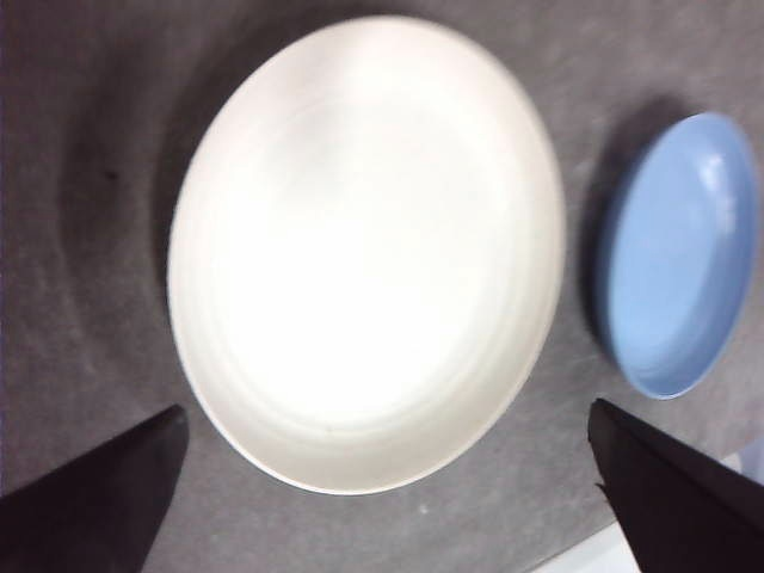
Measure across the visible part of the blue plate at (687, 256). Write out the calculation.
Actual size ≈ 19.2 cm
Edges: (642, 393), (712, 112)
Size in pixels = √((712 − 642)² + (393 − 112)²) = 290 px
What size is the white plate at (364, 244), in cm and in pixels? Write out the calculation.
Actual size ≈ 20.3 cm
Edges: (290, 484), (442, 27)
Size in pixels = √((442 − 290)² + (484 − 27)²) = 482 px
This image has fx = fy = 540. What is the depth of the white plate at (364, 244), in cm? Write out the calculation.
Depth = focal length × actual size / size in pixels = 540 × 20.3 / 482 = 22.7 cm
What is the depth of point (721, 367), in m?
0.505
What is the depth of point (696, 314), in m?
0.435
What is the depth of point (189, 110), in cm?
19.9
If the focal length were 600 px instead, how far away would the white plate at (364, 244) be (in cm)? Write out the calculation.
Depth = focal length × actual size / size in pixels = 600 × 20.3 / 482 = 25.3 cm
